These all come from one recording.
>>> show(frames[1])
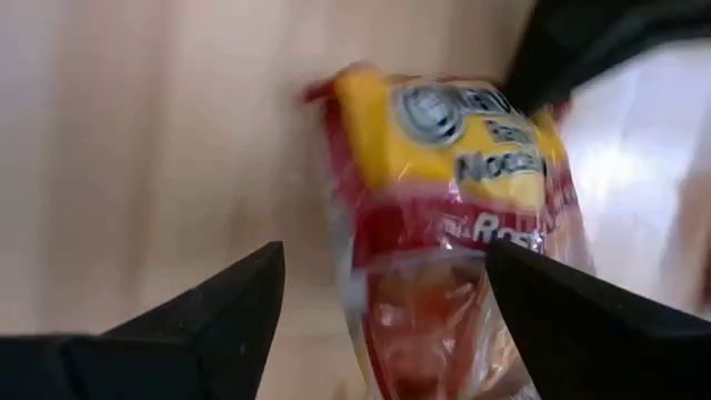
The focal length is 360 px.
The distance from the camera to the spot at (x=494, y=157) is 11.6 cm.
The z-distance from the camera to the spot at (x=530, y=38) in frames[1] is 14.5 cm.
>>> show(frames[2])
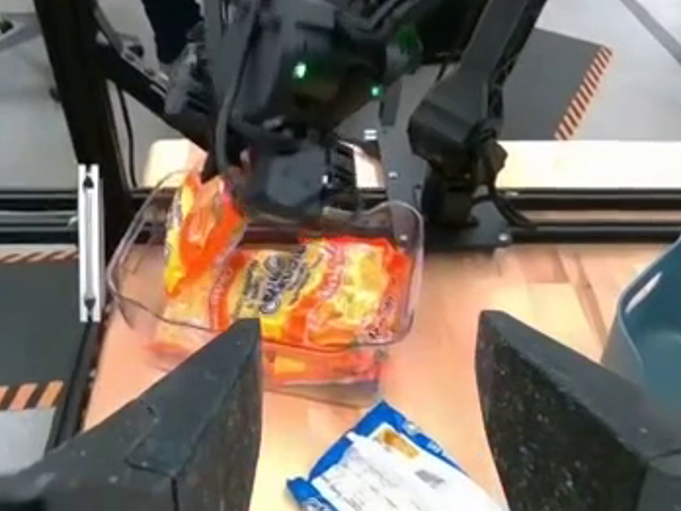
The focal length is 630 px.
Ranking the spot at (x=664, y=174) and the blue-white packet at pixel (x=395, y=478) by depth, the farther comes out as the spot at (x=664, y=174).
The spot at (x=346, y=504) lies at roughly 47.2 cm from the camera.
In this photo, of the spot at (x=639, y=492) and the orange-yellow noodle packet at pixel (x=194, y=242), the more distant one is the orange-yellow noodle packet at pixel (x=194, y=242).
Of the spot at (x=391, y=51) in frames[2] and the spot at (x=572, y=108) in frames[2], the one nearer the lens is the spot at (x=391, y=51) in frames[2].
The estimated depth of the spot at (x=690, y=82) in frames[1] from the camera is 22.4 cm.
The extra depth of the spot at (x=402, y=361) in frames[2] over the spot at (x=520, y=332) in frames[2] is 49.9 cm.
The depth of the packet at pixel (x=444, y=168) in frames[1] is 10.9 cm.
